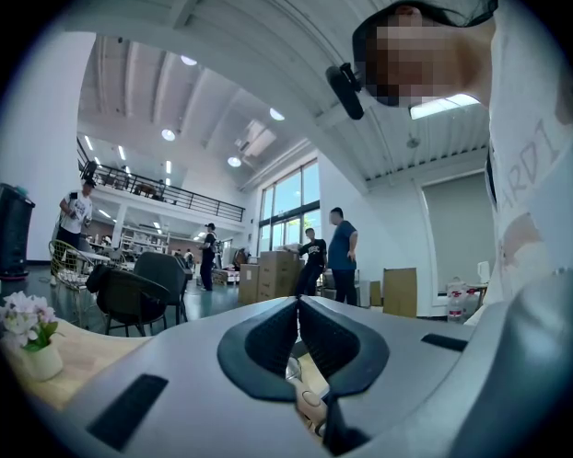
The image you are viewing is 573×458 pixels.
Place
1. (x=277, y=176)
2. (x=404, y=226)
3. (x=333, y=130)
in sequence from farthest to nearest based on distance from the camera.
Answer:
(x=277, y=176) > (x=404, y=226) > (x=333, y=130)

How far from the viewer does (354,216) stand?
298.9 centimetres

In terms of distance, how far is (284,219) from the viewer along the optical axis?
4747 millimetres

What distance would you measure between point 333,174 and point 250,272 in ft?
10.483

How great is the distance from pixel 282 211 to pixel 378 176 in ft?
10.540

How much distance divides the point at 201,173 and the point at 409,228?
23.052 ft

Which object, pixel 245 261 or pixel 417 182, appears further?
pixel 245 261

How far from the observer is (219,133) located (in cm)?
420.3

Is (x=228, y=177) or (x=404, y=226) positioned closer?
(x=404, y=226)

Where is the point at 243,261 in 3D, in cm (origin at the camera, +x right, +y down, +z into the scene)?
(-145.7, 111.4, 458.1)

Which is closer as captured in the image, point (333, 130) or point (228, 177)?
point (333, 130)

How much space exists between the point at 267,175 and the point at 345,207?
10.952 ft

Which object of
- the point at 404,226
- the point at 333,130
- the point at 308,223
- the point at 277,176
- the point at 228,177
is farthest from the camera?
the point at 228,177

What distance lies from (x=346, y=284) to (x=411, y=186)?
7.872 feet

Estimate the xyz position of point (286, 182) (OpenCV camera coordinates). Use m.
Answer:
(0.012, -1.751, 5.067)

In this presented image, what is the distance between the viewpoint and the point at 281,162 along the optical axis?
460.8 cm

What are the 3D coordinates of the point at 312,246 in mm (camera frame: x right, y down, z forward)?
(537, 370, 2805)

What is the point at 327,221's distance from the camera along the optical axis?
11.300 feet

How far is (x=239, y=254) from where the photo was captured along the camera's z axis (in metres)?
4.632

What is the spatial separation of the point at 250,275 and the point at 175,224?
468.0 centimetres

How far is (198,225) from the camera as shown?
508.8cm

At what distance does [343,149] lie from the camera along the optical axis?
6.305ft

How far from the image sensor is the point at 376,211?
265.3 centimetres
